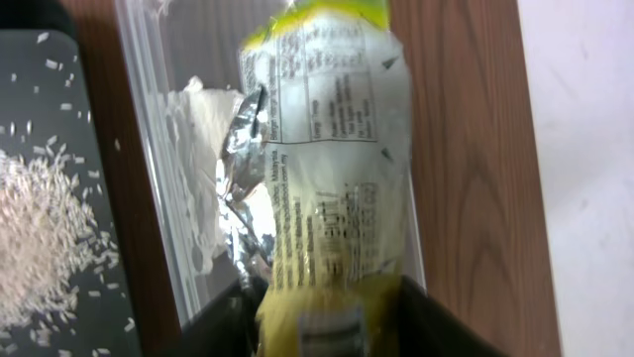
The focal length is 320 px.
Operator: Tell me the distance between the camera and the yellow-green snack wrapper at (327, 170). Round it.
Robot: around 7 cm
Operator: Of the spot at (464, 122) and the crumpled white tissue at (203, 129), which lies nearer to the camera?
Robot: the crumpled white tissue at (203, 129)
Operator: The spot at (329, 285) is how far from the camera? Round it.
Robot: around 7 cm
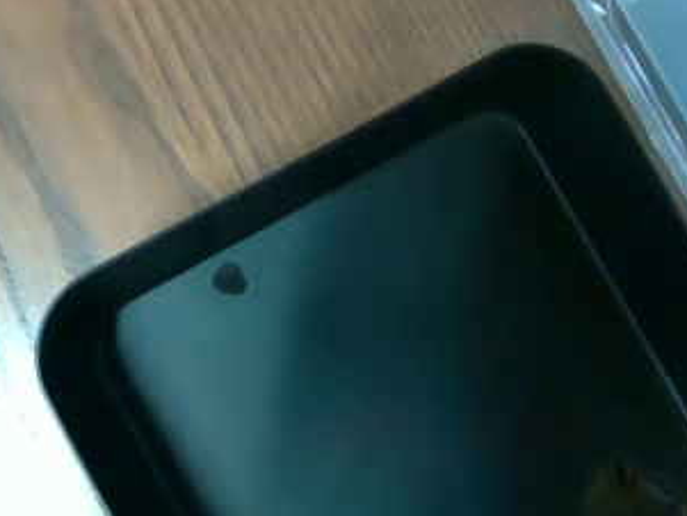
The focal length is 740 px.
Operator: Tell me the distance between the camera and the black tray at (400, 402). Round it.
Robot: around 26 cm
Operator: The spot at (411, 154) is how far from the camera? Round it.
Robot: around 26 cm
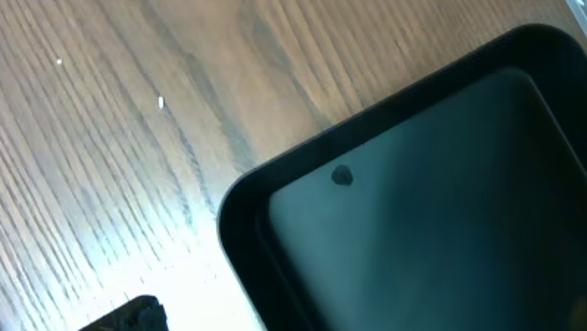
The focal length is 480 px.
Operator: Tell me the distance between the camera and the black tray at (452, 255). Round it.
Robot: around 24 cm
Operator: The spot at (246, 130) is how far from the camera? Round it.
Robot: around 26 cm
